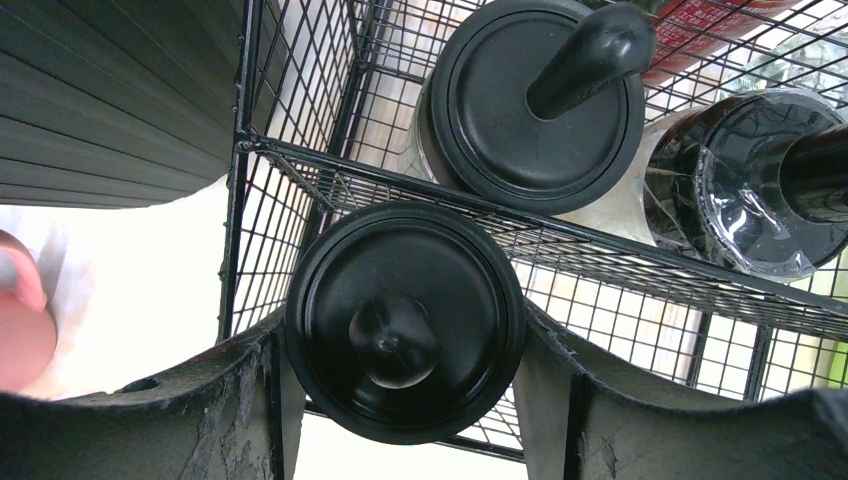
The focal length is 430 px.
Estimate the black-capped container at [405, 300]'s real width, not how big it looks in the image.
around 5.8 centimetres
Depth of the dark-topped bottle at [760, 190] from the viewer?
around 11.8 centimetres
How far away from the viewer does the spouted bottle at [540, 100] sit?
around 10.7 centimetres
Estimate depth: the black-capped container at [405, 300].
around 9.8 centimetres
